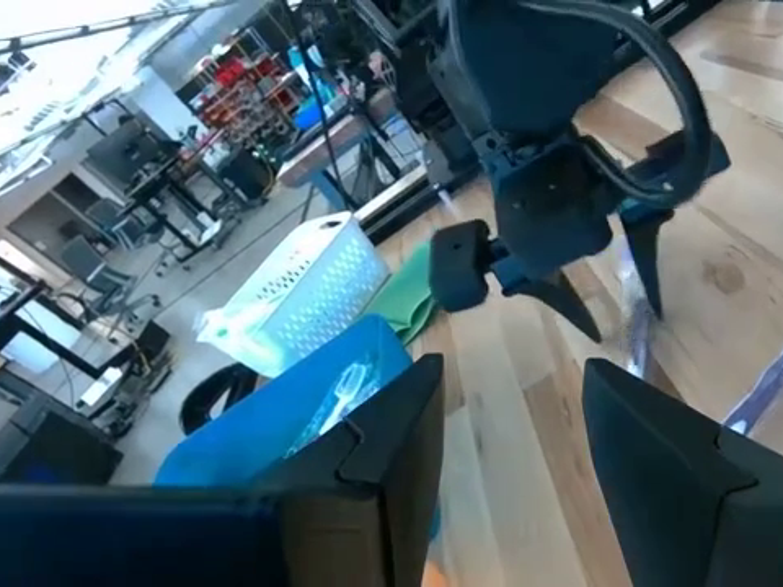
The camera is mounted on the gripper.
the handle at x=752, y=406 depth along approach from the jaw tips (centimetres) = 12.9
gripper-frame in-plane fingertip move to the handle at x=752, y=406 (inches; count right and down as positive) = [5.1, 3.3]
